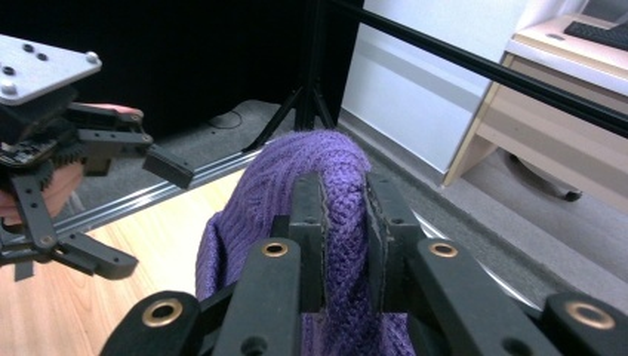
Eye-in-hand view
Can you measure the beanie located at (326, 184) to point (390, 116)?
1.64 meters
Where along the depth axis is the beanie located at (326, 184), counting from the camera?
0.10 meters
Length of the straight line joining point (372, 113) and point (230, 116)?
0.82 meters
